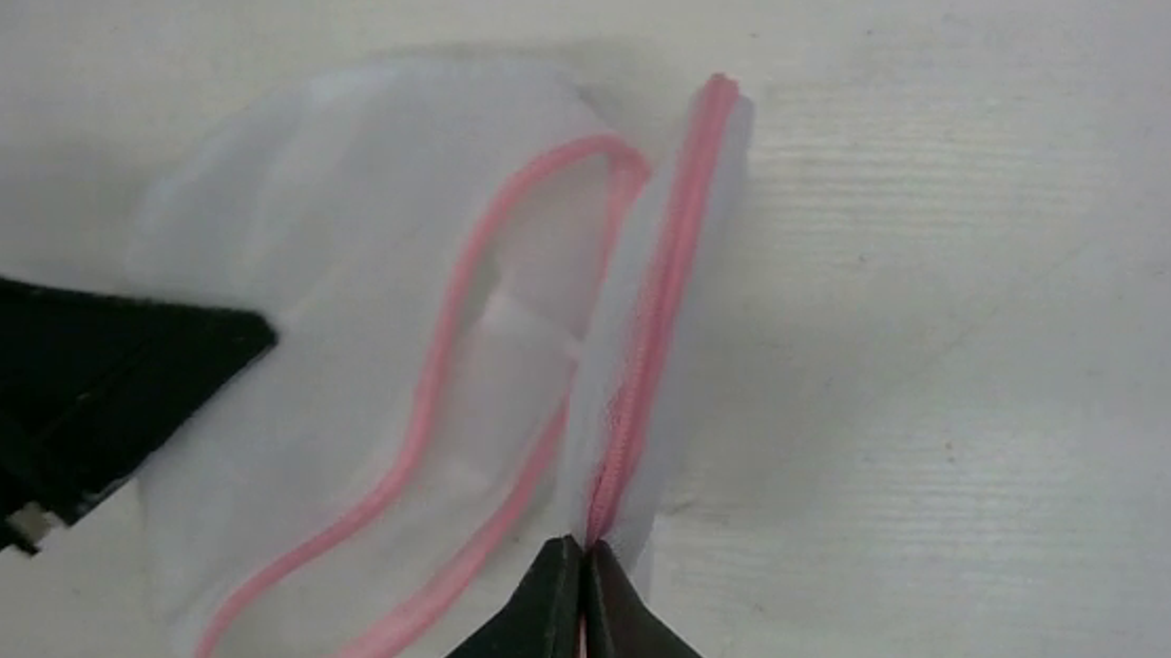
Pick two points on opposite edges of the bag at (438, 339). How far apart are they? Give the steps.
True span ≈ 20.0 cm
Opposite edges: (438, 60), (438, 614)
Apparent span = 614 - 60 = 554 px
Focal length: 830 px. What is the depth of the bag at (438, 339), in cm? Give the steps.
Distance from the camera = focal length × true span / apparent span = 830 × 20.0 / 554 = 30.0 cm
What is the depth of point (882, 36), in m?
0.26
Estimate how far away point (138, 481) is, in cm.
32.2
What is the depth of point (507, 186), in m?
0.28
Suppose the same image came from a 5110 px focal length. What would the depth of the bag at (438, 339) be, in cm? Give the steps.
Distance from the camera = focal length × true span / apparent span = 5110 × 20.0 / 554 = 184.5 cm
